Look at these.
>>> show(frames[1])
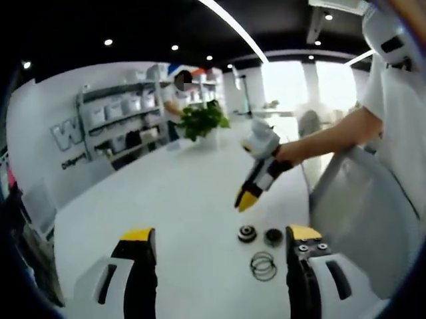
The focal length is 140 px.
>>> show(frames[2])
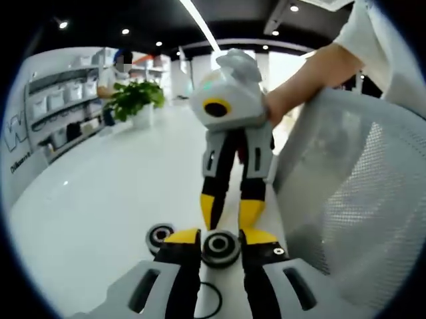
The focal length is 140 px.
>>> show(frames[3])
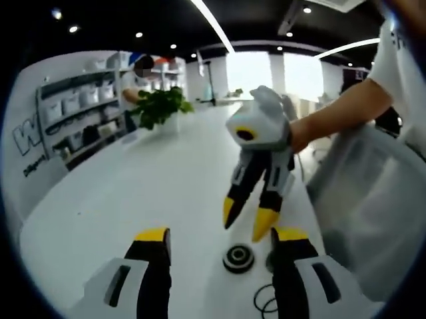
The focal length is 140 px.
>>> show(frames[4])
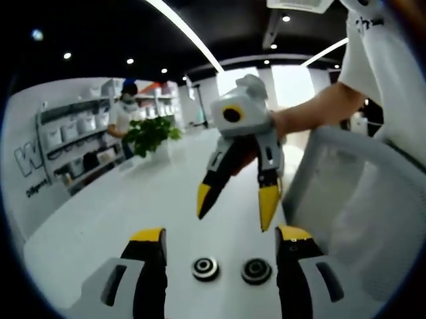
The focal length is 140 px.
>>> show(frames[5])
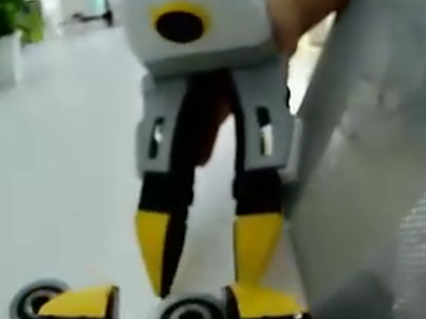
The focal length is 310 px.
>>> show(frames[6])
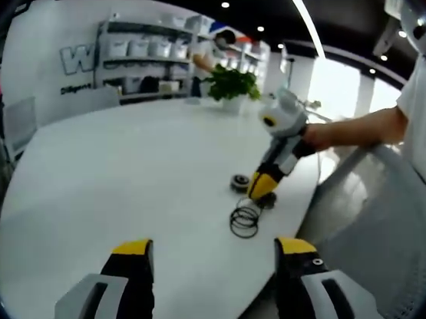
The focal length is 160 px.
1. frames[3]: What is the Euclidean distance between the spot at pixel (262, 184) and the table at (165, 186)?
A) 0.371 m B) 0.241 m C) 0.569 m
B) 0.241 m
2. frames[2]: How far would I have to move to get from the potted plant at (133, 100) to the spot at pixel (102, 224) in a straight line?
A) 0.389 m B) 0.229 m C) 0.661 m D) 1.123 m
C) 0.661 m
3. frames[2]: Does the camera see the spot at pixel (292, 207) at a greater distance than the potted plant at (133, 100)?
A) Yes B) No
B) No
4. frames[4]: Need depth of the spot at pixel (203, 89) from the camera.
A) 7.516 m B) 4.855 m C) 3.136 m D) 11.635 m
B) 4.855 m
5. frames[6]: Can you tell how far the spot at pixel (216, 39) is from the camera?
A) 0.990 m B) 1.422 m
B) 1.422 m
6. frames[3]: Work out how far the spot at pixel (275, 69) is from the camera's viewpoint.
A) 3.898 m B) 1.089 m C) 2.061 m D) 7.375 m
A) 3.898 m
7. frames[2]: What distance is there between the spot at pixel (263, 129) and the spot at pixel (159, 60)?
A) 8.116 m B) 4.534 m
B) 4.534 m
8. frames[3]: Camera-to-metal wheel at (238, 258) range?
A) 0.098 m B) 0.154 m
B) 0.154 m
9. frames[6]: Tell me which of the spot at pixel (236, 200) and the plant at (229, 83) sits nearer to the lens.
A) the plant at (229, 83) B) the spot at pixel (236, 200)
B) the spot at pixel (236, 200)
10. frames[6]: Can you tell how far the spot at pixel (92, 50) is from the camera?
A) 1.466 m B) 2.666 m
A) 1.466 m
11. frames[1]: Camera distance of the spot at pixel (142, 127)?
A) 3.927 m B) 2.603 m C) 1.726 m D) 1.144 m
B) 2.603 m
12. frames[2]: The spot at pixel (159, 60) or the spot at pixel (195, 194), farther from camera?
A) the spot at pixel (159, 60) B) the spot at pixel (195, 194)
A) the spot at pixel (159, 60)
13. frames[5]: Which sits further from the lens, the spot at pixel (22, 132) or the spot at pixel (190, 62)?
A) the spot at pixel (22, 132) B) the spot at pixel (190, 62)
A) the spot at pixel (22, 132)
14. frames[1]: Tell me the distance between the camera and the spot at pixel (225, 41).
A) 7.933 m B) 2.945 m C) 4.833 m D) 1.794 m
B) 2.945 m
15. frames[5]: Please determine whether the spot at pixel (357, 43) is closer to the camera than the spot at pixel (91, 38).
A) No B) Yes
B) Yes
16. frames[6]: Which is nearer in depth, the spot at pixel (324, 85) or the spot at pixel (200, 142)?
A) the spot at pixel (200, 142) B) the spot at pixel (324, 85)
A) the spot at pixel (200, 142)
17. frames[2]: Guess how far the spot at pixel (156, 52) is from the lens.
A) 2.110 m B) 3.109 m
B) 3.109 m
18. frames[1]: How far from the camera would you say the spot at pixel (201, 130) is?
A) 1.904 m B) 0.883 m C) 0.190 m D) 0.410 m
B) 0.883 m
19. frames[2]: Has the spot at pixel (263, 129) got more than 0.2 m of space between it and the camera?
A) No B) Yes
A) No
